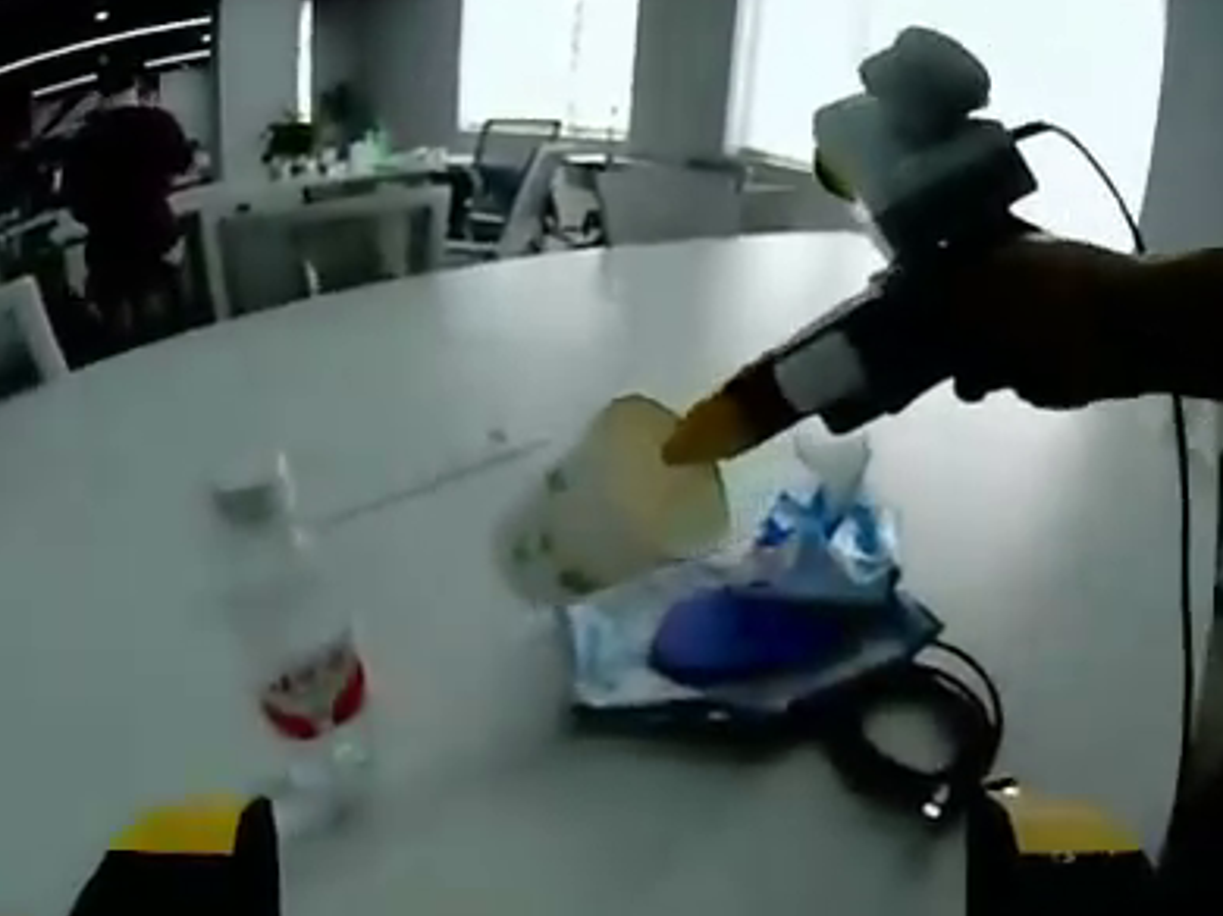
the paper cup at column 613, row 512 maximum length	75mm.
the paper cup at column 613, row 512 width	51mm.
the paper cup at column 613, row 512 depth	223mm.
